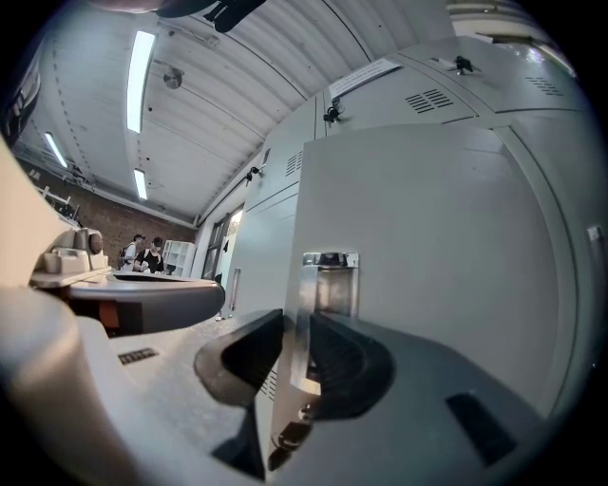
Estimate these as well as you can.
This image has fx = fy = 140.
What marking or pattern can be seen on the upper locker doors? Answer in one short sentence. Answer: They have groups of short, dark vent slots.
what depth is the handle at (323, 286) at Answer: approximately 107 mm
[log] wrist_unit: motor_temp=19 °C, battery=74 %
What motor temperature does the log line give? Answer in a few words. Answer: 19 °C
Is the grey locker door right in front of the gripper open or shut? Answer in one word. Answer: Open
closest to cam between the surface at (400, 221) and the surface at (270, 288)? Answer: the surface at (400, 221)
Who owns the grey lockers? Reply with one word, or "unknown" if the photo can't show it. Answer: Unknown
